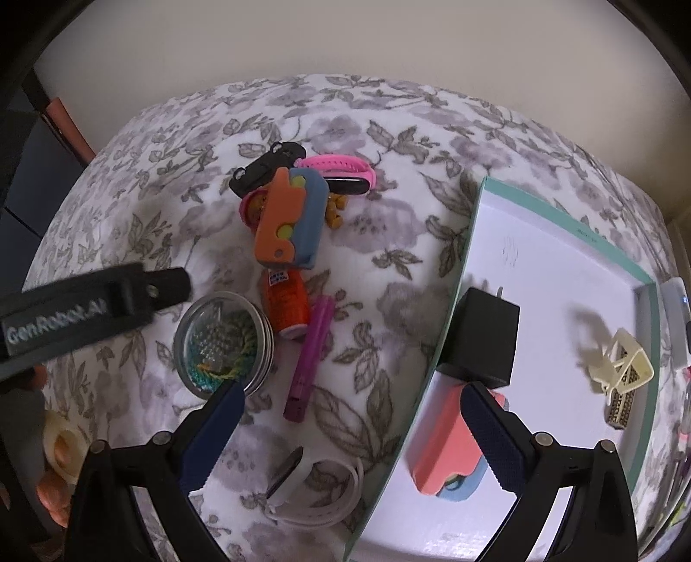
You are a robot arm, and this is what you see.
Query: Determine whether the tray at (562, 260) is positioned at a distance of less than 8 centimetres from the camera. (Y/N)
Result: N
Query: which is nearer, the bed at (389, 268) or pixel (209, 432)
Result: pixel (209, 432)
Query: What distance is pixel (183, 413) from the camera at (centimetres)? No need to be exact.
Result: 16
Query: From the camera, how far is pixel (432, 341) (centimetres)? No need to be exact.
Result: 17
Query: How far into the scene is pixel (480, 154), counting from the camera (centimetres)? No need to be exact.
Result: 22
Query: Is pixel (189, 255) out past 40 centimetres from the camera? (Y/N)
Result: N
